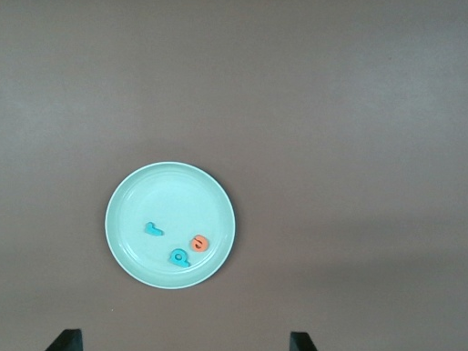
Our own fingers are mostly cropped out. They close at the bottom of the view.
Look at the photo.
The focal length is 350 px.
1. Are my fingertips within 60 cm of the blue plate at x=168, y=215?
Yes.
